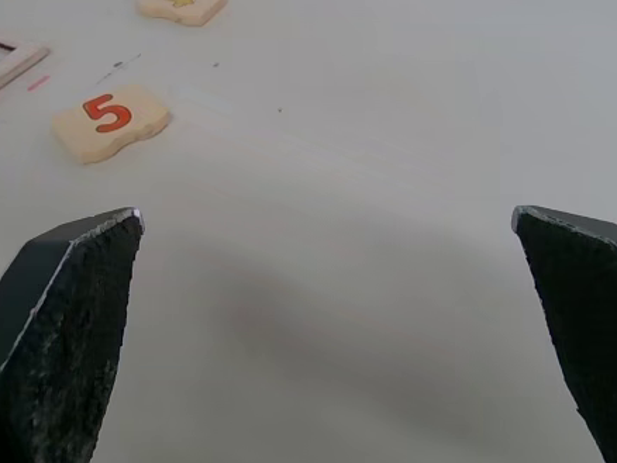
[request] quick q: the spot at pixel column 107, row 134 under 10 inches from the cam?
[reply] yes
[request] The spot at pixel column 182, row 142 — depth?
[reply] 18.2 centimetres
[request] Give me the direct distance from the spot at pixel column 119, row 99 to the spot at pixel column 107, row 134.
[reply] 2.0 centimetres
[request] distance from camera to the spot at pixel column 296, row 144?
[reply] 18.4 centimetres
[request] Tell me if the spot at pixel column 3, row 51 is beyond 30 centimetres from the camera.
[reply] no
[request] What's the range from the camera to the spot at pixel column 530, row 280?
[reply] 12.3 centimetres
